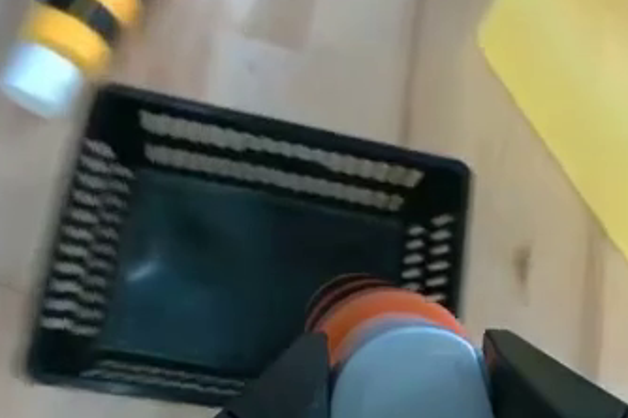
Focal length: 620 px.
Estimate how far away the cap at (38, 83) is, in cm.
26.6
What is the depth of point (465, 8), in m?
0.34
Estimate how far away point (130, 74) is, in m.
0.29
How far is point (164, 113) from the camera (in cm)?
23.7
